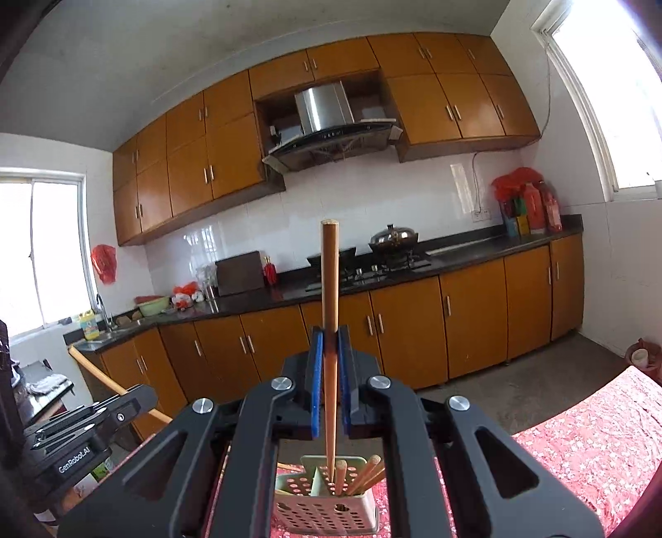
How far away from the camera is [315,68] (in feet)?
4.48

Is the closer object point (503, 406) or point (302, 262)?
point (503, 406)

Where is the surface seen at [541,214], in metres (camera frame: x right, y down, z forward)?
(1.432, -0.368, 1.262)

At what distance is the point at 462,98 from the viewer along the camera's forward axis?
1.27m

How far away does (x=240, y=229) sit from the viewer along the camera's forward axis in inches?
77.58

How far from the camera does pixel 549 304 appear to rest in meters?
1.17

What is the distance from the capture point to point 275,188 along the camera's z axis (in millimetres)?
1756

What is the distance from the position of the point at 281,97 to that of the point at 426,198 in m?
1.29

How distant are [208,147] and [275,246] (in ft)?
3.04

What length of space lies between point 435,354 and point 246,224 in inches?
65.07

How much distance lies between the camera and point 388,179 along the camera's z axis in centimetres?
176.9

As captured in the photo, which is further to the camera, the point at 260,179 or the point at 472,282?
the point at 260,179

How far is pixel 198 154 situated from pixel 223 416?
6.426 ft

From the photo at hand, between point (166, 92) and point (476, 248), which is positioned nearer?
point (476, 248)

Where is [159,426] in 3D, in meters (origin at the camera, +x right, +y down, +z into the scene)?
(-1.202, 1.104, 1.238)

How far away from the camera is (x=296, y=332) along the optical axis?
139.0 cm

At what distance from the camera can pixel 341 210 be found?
72.48 inches
